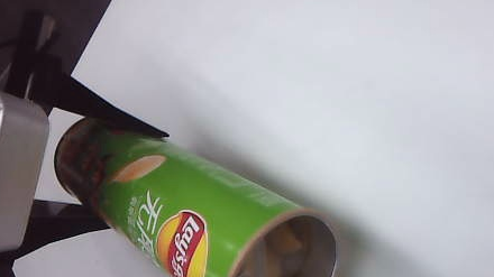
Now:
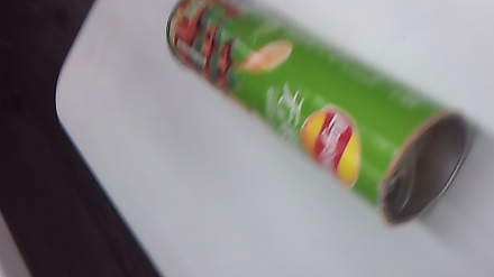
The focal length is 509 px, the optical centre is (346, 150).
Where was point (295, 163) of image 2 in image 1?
hidden
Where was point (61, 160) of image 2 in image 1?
hidden
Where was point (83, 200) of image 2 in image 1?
out of view
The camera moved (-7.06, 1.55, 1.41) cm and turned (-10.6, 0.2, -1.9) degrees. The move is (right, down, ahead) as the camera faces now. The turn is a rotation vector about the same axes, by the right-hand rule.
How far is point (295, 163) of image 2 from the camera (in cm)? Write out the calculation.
Same point in image 1: hidden, so can't triangulate
Depth: about 35.4 cm
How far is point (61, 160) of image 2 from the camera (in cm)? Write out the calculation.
Same point in image 1: hidden, so can't triangulate
Depth: about 188.0 cm
